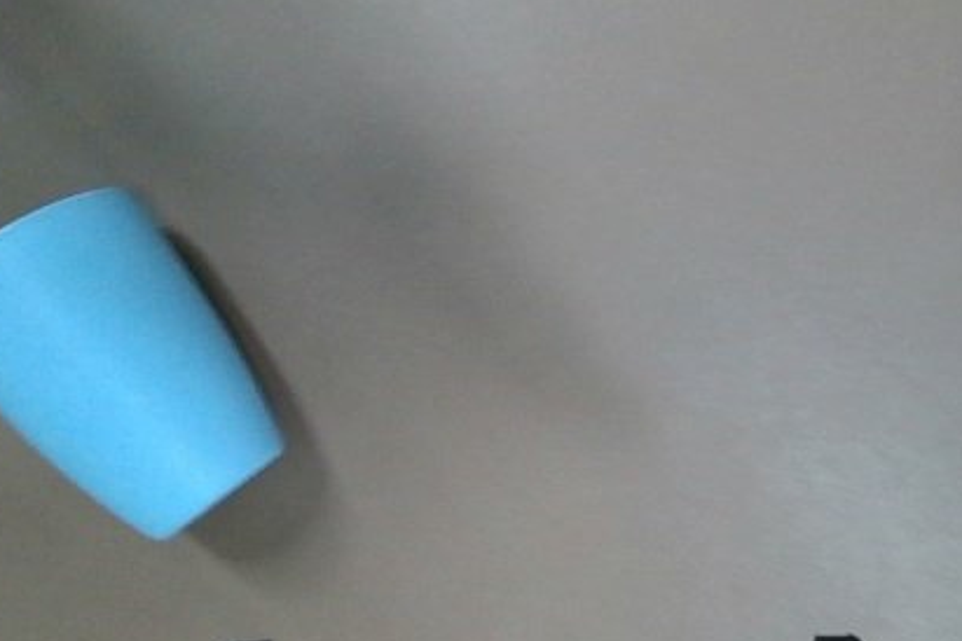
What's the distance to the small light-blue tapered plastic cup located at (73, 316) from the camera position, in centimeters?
The small light-blue tapered plastic cup located at (73, 316) sits about 27.4 cm away.
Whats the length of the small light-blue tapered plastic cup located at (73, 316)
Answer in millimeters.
Roughly 103 mm at its longest.
